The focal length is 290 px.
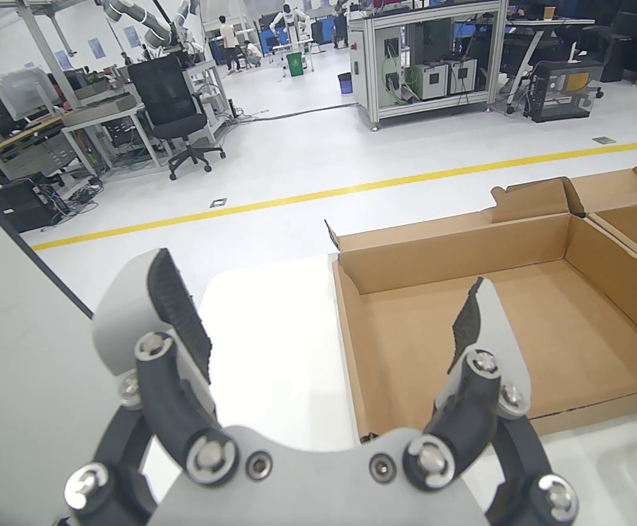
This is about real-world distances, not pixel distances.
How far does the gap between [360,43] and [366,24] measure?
0.238m

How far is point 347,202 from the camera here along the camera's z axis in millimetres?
1972

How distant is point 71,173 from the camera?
136.21 inches

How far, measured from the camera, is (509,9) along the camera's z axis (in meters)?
2.426

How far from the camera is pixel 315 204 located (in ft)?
6.612

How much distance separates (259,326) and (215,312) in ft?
0.269

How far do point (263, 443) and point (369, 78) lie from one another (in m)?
3.121

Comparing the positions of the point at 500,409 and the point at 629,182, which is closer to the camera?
the point at 500,409

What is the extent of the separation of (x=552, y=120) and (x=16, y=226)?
198.19 inches

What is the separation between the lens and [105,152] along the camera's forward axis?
3.462m

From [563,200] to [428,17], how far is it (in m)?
2.839

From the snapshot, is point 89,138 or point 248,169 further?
point 89,138

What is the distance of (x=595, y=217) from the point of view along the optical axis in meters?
0.342

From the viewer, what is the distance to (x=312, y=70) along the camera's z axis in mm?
5343

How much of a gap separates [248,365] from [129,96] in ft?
12.342

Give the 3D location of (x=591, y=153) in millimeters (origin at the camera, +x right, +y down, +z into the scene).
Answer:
(1940, -780, 1935)

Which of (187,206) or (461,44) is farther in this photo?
(461,44)

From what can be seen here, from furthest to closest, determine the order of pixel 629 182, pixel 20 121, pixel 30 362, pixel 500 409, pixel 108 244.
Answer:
pixel 20 121, pixel 108 244, pixel 629 182, pixel 30 362, pixel 500 409

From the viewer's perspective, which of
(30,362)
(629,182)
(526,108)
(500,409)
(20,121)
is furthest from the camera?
(20,121)

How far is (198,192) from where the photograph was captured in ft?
8.338

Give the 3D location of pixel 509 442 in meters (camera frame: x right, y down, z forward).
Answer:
(0.049, 0.046, 0.071)

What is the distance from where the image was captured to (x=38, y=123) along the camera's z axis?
9.662ft

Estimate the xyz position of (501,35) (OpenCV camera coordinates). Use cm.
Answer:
(163.7, -203.5, 245.0)
